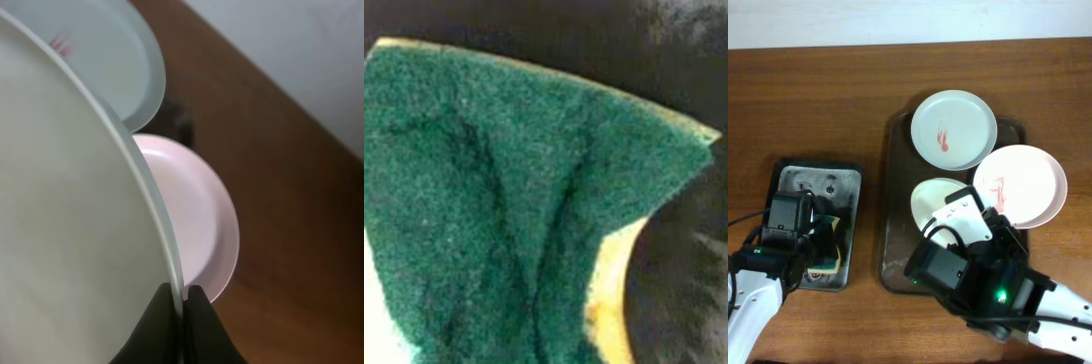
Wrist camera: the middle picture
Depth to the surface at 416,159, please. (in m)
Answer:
0.110 m.
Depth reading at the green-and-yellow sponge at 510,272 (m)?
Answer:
0.110 m.
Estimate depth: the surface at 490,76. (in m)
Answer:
0.115 m.
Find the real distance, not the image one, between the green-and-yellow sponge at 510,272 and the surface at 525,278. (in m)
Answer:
0.003 m.
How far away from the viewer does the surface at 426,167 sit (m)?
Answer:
0.110 m.
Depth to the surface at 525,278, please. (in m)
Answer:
0.110 m.
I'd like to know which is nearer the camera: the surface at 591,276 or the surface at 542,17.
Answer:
The surface at 591,276.
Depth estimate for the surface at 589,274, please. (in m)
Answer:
0.114 m.
